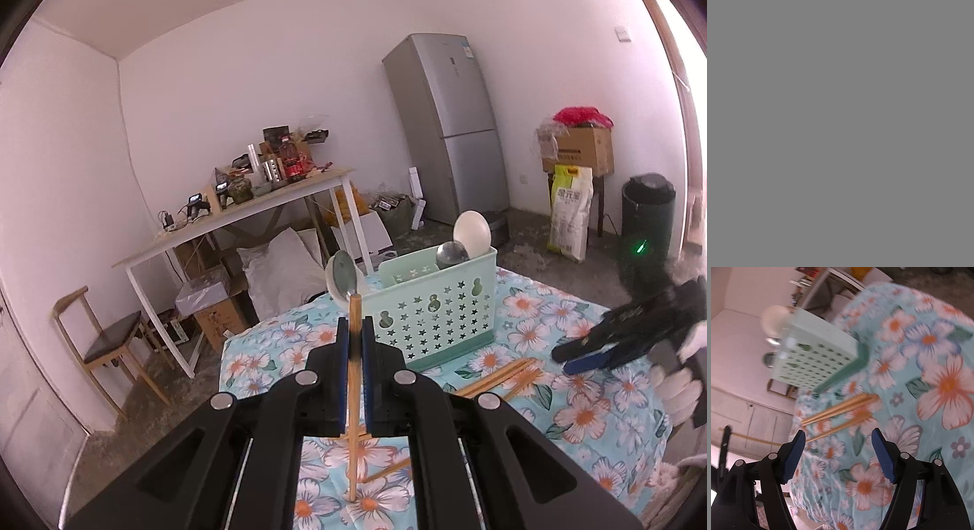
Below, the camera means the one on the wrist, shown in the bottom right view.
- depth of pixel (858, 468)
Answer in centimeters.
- 13.8 cm
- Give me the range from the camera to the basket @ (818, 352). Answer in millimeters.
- 185 mm
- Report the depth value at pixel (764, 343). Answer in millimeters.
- 1766 mm
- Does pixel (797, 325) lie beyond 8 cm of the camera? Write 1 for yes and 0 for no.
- 1
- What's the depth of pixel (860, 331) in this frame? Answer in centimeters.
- 23.1 cm
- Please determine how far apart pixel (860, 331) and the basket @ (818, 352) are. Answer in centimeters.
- 11.1 cm
